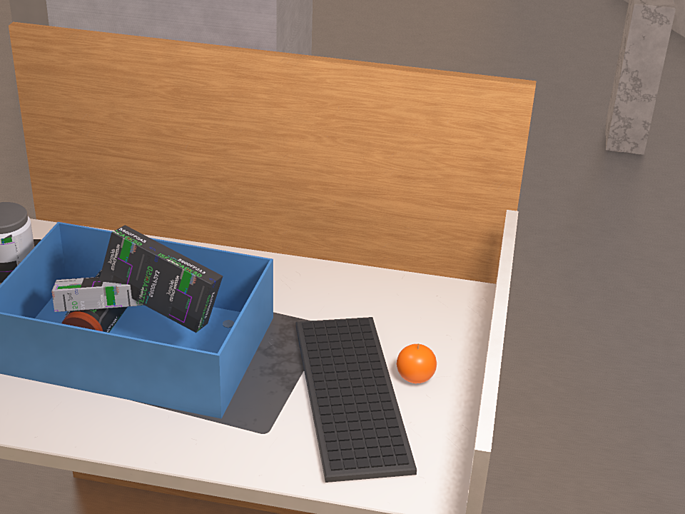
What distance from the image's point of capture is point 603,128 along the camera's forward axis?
4.387 metres

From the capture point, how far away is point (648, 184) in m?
4.005

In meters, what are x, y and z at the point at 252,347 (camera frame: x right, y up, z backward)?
(-0.143, -0.143, -1.696)

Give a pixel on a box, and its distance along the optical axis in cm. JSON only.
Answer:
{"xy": [161, 278], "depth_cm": 163.5}

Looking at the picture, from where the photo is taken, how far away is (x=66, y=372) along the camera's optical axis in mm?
1617

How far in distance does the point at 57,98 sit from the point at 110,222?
0.923ft

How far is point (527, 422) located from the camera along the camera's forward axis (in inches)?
113.44

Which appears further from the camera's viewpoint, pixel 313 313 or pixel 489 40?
pixel 489 40

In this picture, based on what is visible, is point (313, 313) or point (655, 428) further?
point (655, 428)

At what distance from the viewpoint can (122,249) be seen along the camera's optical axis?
1.646 m

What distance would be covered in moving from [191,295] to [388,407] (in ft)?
1.126

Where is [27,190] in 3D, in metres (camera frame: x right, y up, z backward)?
(-1.123, 0.238, -3.804)

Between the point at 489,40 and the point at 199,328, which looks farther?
the point at 489,40

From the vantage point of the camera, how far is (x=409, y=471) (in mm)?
1498

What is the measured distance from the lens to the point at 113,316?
1710mm

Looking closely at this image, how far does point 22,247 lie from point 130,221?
44.0cm

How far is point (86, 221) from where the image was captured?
2215 millimetres

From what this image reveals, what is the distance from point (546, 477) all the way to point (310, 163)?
45.55 inches
